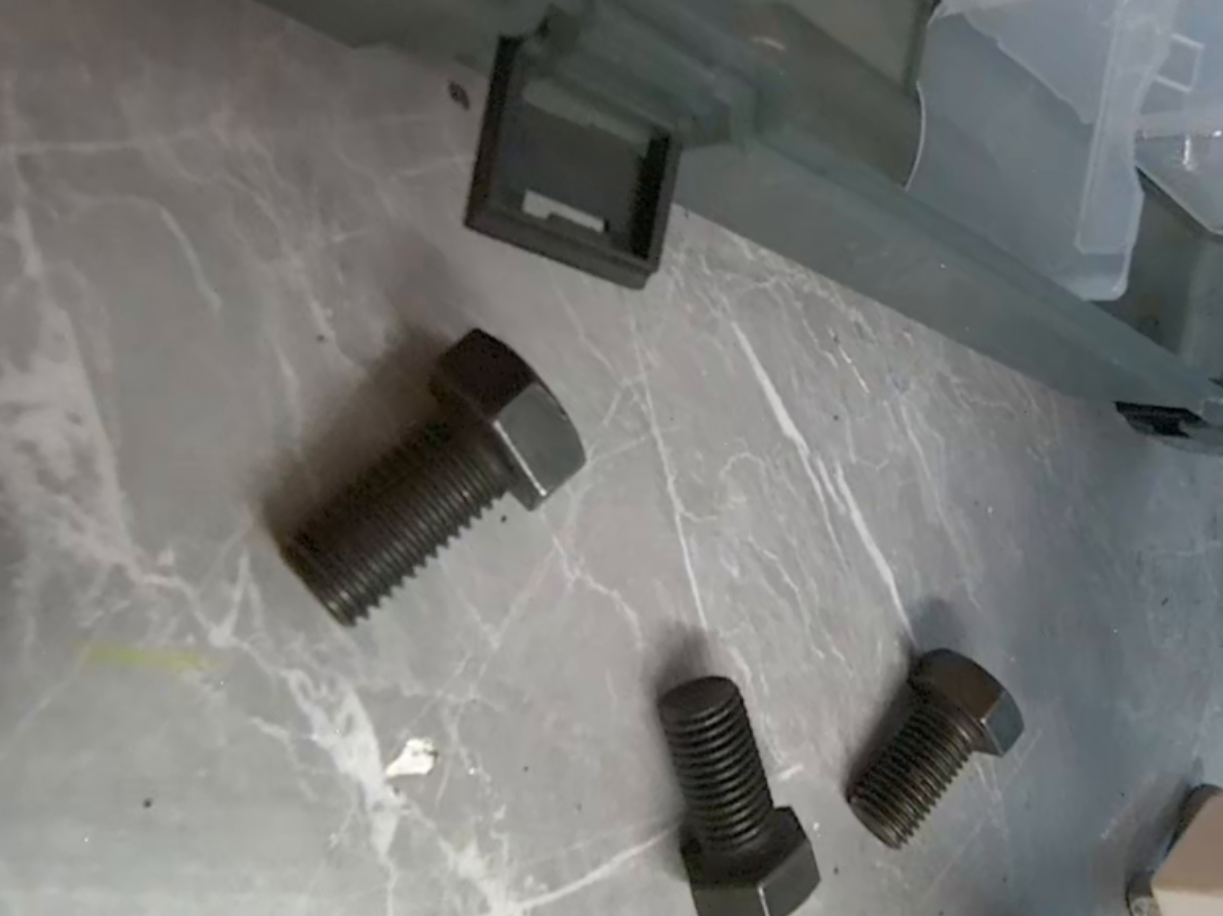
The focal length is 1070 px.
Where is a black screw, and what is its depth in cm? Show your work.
Pixel: (499, 442)
Opposite edges: (313, 591), (542, 383)
Apparent span = √((542 − 313)² + (591 − 383)²) = 309 px
True span ≈ 4.0 cm
Distance = focal length × true span / apparent span = 1070 × 4.0 / 309 = 13.9 cm
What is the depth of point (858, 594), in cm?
23.6
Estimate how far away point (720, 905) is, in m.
0.195
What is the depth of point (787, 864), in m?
0.196
